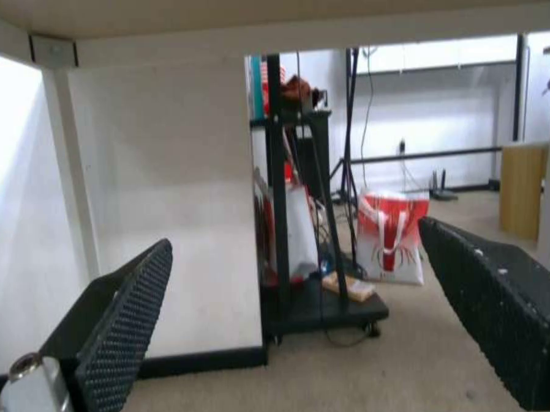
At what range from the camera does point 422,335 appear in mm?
1013

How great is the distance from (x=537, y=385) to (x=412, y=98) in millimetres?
3290

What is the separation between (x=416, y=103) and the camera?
299.0cm

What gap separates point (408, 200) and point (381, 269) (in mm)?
260

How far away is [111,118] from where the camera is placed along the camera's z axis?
0.808 meters

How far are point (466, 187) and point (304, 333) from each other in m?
2.813

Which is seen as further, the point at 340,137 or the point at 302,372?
the point at 340,137

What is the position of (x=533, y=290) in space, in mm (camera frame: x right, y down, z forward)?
(65, 16, 75)

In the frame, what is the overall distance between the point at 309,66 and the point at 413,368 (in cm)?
238.3

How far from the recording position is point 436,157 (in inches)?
117.94

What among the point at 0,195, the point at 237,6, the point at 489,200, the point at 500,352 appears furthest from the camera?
the point at 489,200

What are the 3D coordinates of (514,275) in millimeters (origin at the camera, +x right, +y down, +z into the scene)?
(64, 14, 81)

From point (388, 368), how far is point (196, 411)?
1.828ft

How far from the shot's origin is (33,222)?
830 millimetres

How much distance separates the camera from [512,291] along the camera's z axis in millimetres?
76

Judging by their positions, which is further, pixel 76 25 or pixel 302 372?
pixel 302 372

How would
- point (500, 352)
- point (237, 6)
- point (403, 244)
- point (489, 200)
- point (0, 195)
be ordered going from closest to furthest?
1. point (500, 352)
2. point (237, 6)
3. point (0, 195)
4. point (403, 244)
5. point (489, 200)

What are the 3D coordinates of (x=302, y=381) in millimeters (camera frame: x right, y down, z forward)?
(80, 386, 865)

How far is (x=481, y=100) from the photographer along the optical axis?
301.7 cm

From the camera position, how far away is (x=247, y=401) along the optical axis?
0.814m

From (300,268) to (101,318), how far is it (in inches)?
43.19

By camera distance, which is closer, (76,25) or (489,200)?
(76,25)

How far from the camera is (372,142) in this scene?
3.030m
